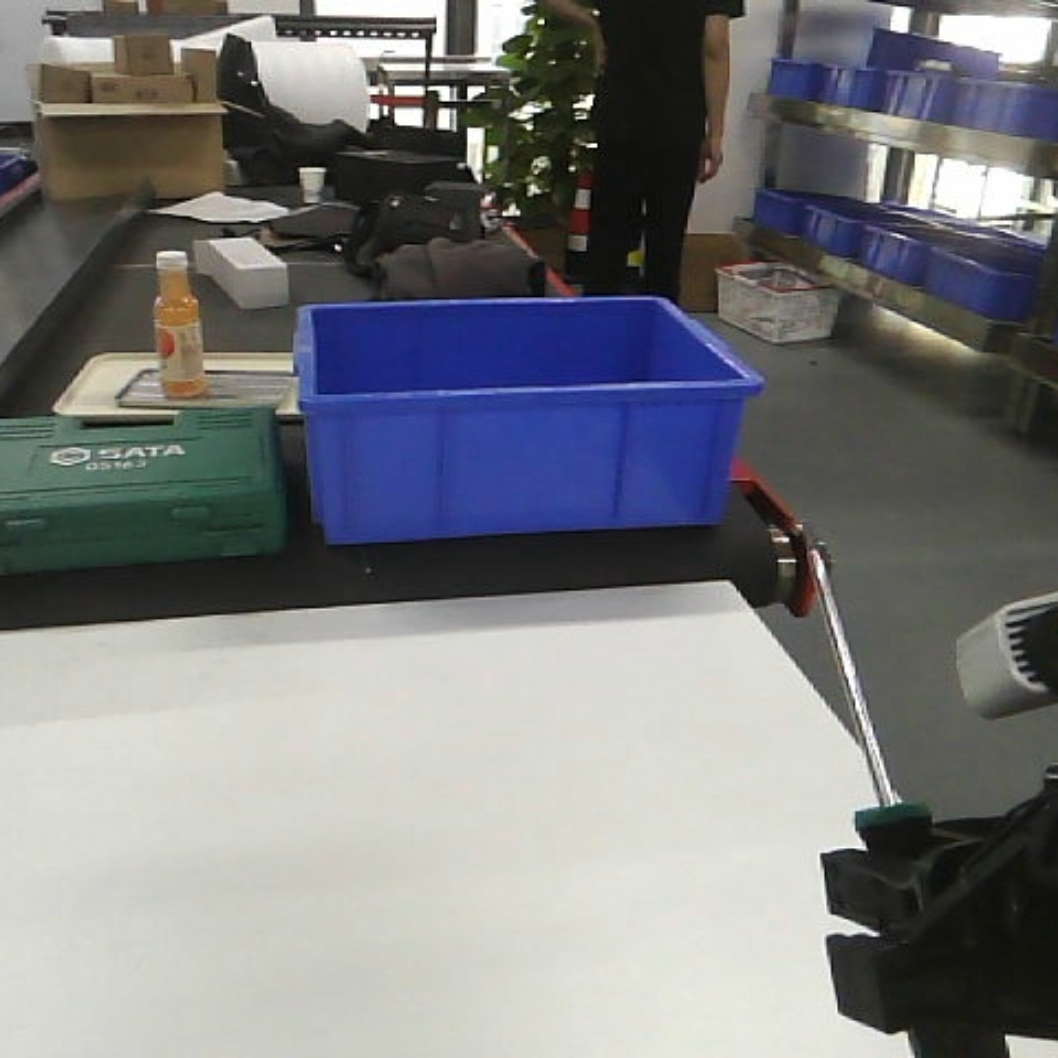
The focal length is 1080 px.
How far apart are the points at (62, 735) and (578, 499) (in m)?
0.559
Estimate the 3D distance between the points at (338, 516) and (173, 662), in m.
0.227
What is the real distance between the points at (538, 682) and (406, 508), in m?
0.247
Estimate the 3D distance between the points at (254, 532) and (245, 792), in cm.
32.2
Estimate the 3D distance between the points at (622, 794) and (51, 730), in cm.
49.3
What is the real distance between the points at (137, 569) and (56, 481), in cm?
13.4
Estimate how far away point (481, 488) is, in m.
1.138
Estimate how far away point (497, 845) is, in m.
0.815
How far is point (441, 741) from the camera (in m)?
0.923
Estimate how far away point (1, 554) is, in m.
1.082
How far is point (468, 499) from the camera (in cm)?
113.9
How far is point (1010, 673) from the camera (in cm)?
26.3
